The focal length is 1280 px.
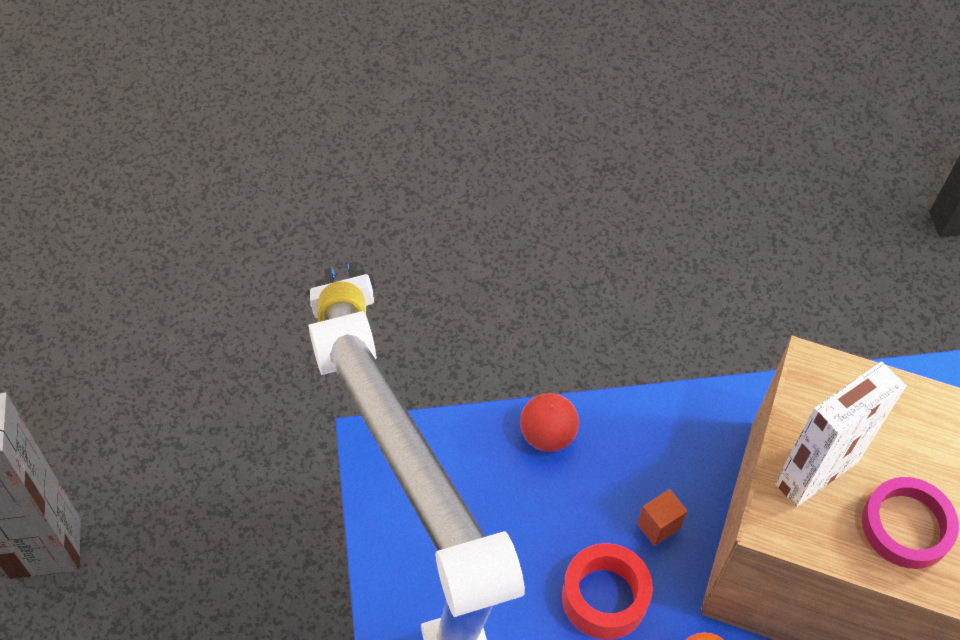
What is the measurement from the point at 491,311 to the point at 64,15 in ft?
4.602

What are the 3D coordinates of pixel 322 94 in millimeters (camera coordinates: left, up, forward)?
(389, 557, 3160)

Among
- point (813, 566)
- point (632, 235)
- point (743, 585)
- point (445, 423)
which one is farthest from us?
point (632, 235)

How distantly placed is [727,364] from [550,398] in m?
1.138

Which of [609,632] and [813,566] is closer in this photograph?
[813,566]

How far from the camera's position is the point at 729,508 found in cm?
171.6

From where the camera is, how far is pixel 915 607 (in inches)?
55.97

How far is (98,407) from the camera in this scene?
2679mm

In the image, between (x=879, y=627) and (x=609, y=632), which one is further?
(x=609, y=632)

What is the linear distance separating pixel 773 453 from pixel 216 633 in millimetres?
1323

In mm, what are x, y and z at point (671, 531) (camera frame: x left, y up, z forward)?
(-253, -279, 1689)

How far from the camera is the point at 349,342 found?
1.462m

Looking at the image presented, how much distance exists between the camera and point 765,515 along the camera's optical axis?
4.816ft

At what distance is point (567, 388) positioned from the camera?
8.972 feet

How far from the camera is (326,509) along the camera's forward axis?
2570mm

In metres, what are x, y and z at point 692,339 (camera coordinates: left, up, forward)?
(-0.467, -0.043, 2.809)

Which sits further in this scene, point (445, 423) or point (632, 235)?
point (632, 235)

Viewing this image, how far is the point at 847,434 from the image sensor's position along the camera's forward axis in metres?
1.348

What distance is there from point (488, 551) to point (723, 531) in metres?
0.633

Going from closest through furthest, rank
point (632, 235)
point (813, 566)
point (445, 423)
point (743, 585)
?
point (813, 566)
point (743, 585)
point (445, 423)
point (632, 235)

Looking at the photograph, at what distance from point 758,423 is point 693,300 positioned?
1.198 m

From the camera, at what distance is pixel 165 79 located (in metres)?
3.172

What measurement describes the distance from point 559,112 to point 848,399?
1916 mm
